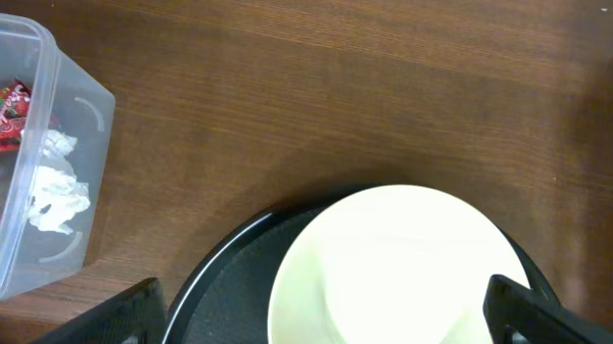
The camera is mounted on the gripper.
Is the small red crinkled snack wrapper leftward or rightward of the gripper?
=> left
How far past the fingertips, in the pointing direction, is the small red crinkled snack wrapper?
=> 19.1cm ahead.
